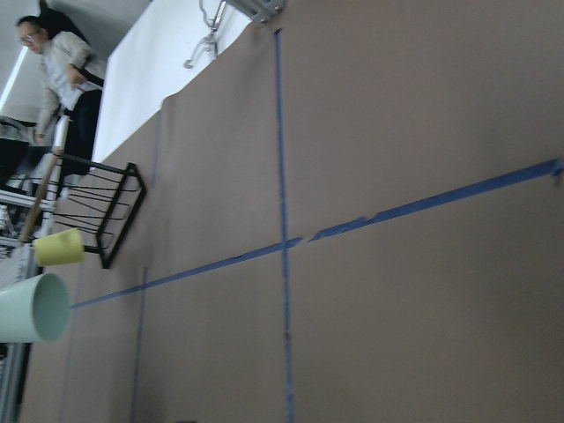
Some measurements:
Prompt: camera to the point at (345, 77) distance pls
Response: 497 mm.

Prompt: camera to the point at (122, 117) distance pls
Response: 1443 mm.

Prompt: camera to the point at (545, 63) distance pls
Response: 328 mm.

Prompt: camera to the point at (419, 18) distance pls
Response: 433 mm.

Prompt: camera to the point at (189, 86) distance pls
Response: 828 mm.

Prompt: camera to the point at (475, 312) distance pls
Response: 325 mm.

